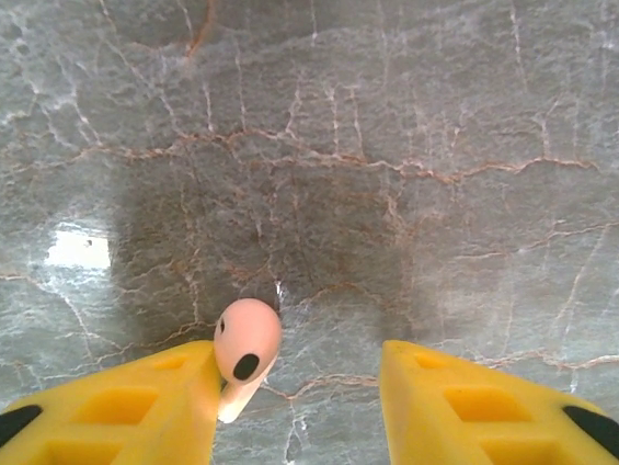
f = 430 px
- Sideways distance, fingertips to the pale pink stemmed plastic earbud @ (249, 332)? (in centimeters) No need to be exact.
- Left 1 cm
